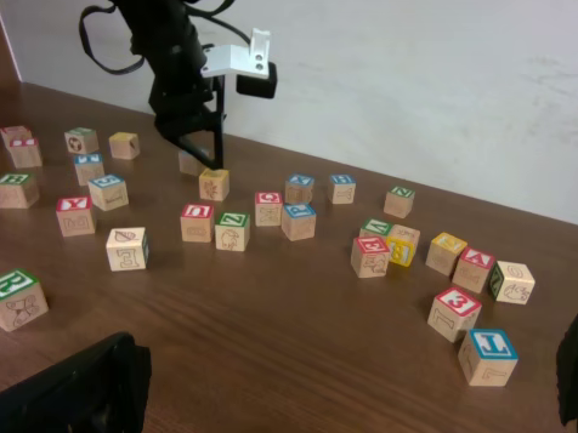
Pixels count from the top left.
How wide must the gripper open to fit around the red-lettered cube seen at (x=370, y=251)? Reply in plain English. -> It's about 3.9 cm across.
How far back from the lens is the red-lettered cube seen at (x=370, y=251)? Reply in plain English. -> The red-lettered cube seen at (x=370, y=251) sits about 39.1 cm away.
